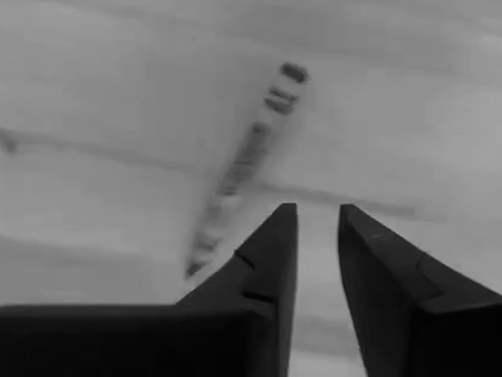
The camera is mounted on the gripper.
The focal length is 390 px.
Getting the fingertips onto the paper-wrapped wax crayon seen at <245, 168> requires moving 3 centimeters left, 0 centimeters up and 3 centimeters forward.
